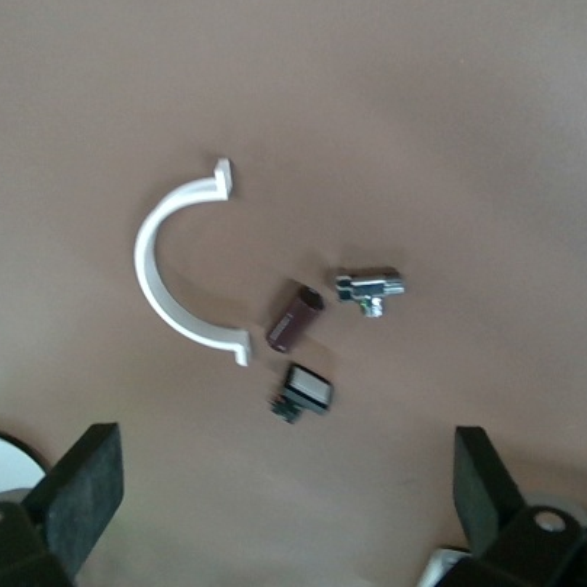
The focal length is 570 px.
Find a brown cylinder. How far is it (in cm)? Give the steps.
Location: (307, 302)
Endpoints: (270, 346), (316, 292)
Size in pixels = √((316 − 270)² + (346 − 292)²) = 71 px
Actual size ≈ 6.7 cm
Depth = focal length × actual size / size in pixels = 570 × 6.7 / 71 = 53.8 cm
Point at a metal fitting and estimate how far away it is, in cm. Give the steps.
Location: (365, 288)
Endpoints: (338, 295), (405, 290)
Size in pixels = √((405 − 338)² + (295 − 290)²) = 67 px
Actual size ≈ 5.9 cm
Depth = focal length × actual size / size in pixels = 570 × 5.9 / 67 = 50.2 cm
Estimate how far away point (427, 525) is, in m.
0.659
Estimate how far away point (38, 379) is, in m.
0.601
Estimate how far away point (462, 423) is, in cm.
58.4
